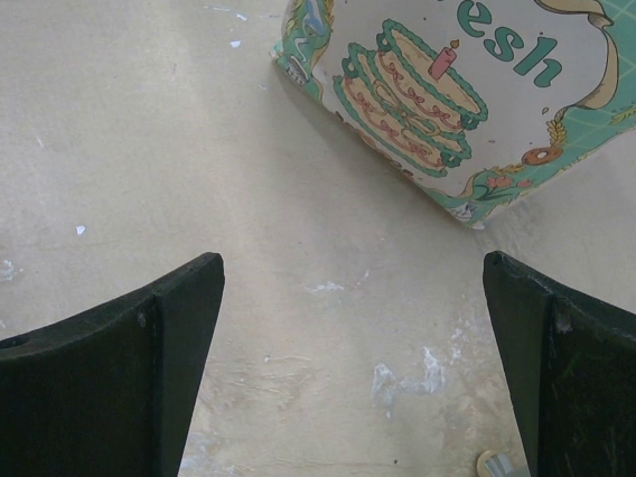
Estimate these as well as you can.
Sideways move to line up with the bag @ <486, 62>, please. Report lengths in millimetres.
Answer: 57 mm to the right
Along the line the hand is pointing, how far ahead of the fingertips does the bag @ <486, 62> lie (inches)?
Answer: 3.4 in
